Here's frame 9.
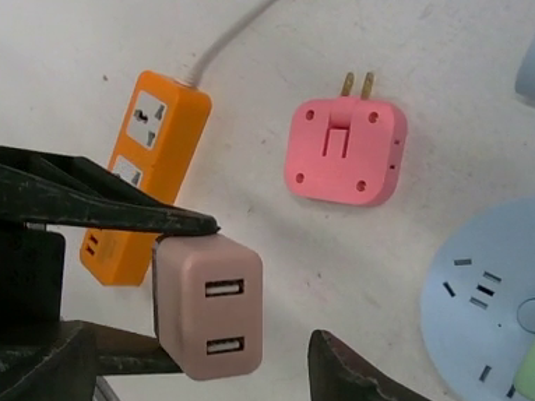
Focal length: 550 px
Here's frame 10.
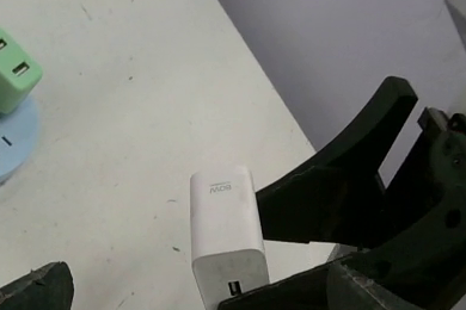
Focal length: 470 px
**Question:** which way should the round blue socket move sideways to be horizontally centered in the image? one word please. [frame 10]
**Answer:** Right

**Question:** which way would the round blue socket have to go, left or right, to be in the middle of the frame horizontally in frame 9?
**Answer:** Left

